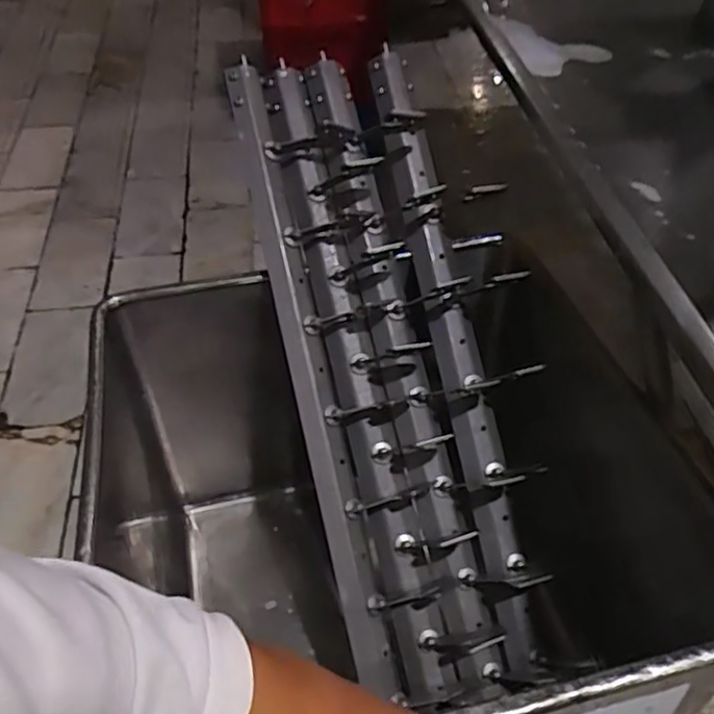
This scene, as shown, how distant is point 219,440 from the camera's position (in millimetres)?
1177

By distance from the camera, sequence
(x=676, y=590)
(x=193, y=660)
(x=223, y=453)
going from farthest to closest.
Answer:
(x=223, y=453) → (x=676, y=590) → (x=193, y=660)

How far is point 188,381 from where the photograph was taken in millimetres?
1081

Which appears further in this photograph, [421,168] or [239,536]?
[239,536]

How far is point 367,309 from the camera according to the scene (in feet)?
3.07

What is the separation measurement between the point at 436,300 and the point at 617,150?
1.010 ft

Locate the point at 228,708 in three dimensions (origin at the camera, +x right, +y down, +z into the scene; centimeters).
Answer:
(-5.6, 15.3, 29.7)

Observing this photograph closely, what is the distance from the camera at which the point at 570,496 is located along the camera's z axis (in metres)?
0.94

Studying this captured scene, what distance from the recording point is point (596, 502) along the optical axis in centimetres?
92.2

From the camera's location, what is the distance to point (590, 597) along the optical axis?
0.91m

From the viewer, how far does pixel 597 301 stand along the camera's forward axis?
6.681ft

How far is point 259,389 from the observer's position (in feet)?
3.68

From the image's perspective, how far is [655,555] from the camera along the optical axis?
2.906 feet

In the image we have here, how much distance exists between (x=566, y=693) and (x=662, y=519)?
40.2cm

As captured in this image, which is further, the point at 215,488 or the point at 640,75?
the point at 215,488

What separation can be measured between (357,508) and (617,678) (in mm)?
410

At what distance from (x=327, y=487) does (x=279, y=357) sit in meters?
0.25

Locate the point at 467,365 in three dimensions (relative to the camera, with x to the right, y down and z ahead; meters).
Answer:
(0.156, 0.012, 0.958)

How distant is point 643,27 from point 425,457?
1043 mm

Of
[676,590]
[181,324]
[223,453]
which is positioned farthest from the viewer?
[223,453]

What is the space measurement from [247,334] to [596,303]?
4.426 ft

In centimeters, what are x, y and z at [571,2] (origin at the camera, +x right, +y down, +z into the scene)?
(42.5, -70.1, 134.7)

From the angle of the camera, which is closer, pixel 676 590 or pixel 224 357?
pixel 676 590
